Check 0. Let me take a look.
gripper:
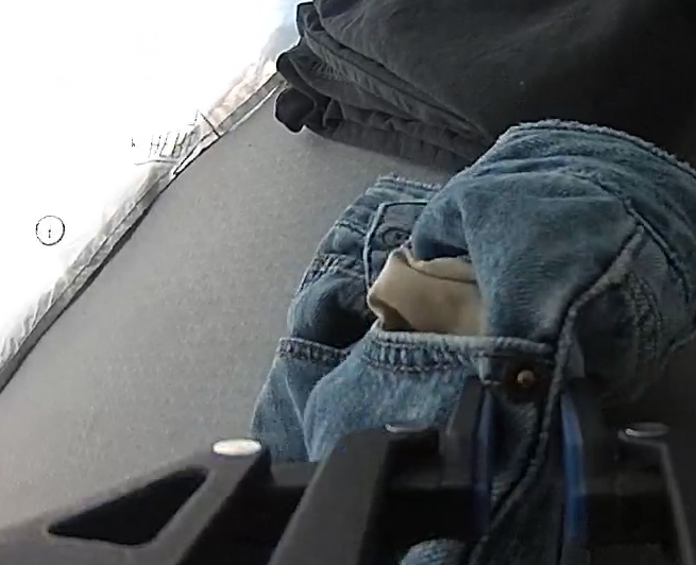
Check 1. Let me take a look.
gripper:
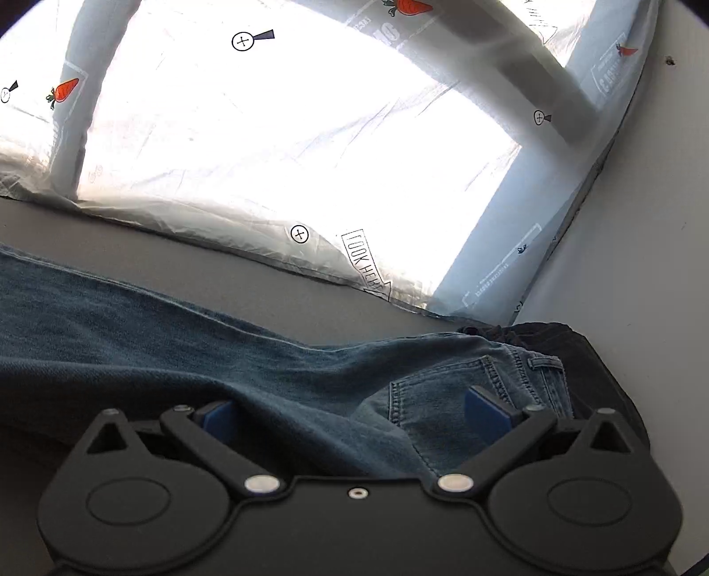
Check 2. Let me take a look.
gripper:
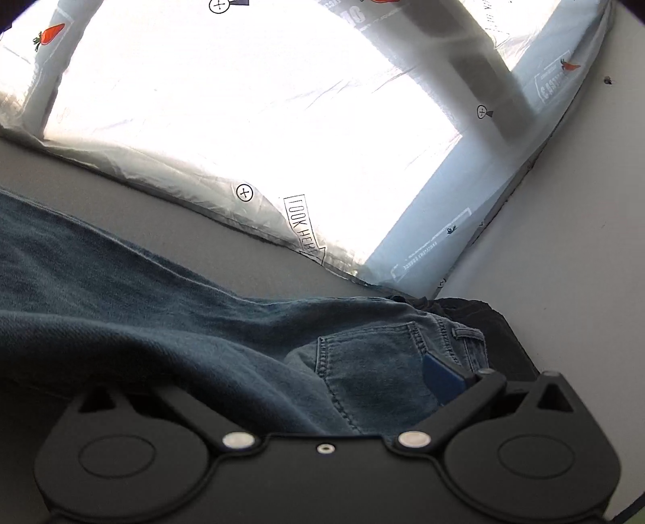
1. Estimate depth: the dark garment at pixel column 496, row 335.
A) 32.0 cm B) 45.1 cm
B) 45.1 cm
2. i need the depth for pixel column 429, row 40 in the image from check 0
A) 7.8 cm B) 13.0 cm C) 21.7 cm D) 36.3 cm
D) 36.3 cm
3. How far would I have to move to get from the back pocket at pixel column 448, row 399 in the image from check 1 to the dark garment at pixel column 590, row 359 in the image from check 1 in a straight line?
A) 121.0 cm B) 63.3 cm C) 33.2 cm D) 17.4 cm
C) 33.2 cm
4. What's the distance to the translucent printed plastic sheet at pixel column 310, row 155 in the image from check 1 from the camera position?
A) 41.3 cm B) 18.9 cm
A) 41.3 cm
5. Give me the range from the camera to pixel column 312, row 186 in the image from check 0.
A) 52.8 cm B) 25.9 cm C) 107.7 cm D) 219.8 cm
A) 52.8 cm
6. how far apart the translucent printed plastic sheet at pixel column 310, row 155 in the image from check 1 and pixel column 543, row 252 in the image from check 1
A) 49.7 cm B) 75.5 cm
A) 49.7 cm
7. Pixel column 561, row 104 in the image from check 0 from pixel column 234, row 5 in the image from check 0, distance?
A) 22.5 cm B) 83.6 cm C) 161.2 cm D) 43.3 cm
D) 43.3 cm
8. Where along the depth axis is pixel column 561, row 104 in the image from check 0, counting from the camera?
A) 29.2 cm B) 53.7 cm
A) 29.2 cm
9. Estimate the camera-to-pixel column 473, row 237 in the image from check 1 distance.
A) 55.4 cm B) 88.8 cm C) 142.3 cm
A) 55.4 cm
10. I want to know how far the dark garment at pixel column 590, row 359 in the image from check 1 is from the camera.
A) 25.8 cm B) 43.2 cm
B) 43.2 cm
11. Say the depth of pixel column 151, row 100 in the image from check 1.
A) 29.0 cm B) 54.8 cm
A) 29.0 cm
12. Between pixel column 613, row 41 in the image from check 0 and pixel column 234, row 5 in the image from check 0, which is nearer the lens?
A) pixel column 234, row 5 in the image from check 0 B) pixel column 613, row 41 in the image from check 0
B) pixel column 613, row 41 in the image from check 0
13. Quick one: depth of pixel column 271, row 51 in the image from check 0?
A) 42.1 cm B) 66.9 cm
B) 66.9 cm
